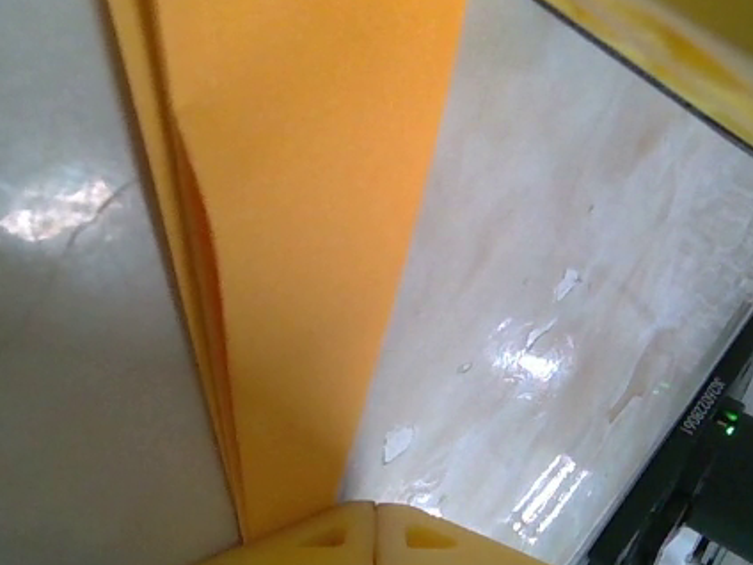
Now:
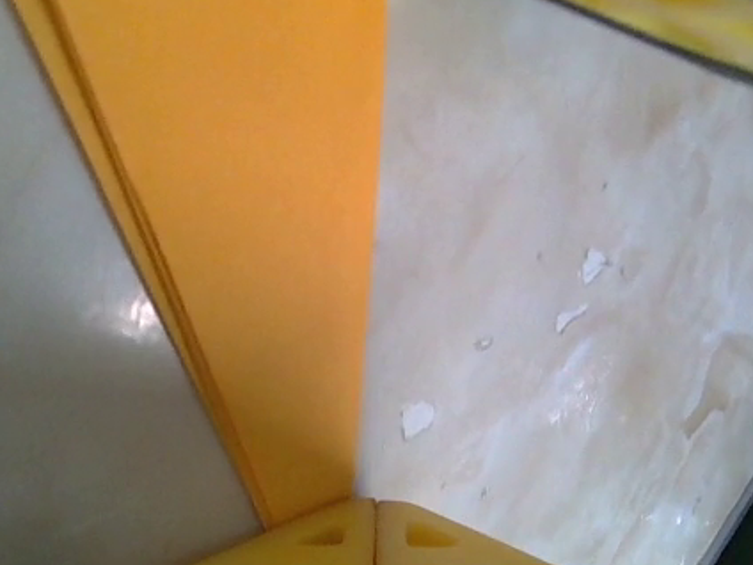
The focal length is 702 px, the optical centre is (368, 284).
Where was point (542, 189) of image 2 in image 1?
[539, 217]
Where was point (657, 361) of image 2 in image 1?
[601, 361]
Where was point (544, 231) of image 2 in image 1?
[533, 257]
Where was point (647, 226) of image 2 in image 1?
[617, 241]
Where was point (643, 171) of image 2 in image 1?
[624, 191]
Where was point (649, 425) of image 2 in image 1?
[583, 417]
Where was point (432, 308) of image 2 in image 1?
[428, 341]
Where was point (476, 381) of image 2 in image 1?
[453, 401]
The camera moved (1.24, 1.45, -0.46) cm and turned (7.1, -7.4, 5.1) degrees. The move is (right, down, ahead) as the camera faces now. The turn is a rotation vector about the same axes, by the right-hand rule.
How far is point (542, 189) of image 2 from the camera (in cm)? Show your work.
In image 1: (539, 217)
Lens distortion: small
With the camera's turn undone = (539, 217) rotated by (-7.1, 7.4, -5.1) degrees = (634, 284)
Shift in y = 284 − 189 = 95 px
Pixels from centre = 284 − 284 = 0 px
Depth = (focal length × move down − pixels from centre × move ahead) / shift = (702 × 1.45 − 0 × (-0.46)) / 95 = (1017.9 − 0) / 95 = 1017.9 / 95 = 10.7 cm
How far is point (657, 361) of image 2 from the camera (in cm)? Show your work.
In image 1: (601, 361)
Lens distortion: small
With the camera's turn undone = (601, 361) rotated by (-7.1, 7.4, -5.1) degrees = (723, 430)
Shift in y = 430 − 361 = 69 px
Pixels from centre = 430 − 284 = 146 px
Depth = (focal length × move down − pixels from centre × move ahead) / shift = (702 × 1.45 − 146 × (-0.46)) / 69 = (1017.9 − (-67.16)) / 69 = 1085.06 / 69 = 15.7 cm
